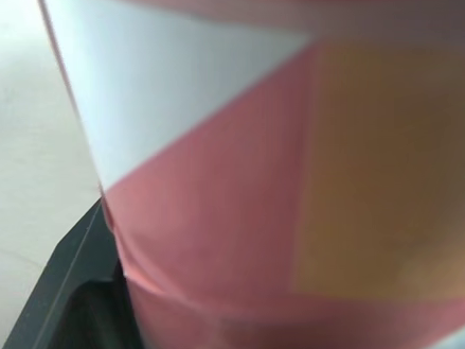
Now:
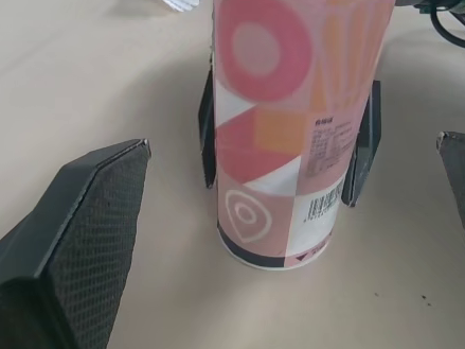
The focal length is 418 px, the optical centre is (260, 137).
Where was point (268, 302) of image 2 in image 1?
out of view
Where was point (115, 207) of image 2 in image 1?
on the gripper
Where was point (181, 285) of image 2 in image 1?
out of view
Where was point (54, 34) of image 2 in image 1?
out of view
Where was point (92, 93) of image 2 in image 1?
out of view
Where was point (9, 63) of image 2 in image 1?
out of view
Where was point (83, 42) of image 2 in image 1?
out of view
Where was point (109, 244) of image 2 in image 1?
on the gripper
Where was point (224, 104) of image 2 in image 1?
moved
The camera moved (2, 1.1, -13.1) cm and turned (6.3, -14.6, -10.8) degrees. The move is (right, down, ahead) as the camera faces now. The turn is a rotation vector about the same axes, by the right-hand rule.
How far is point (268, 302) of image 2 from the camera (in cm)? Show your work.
Same point in image 1: out of view, so can't triangulate
Depth by eye ≈ 19.1 cm
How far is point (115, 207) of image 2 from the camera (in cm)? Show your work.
Same point in image 1: it moves with the camera, so can't triangulate
Depth by eye ≈ 7.8 cm
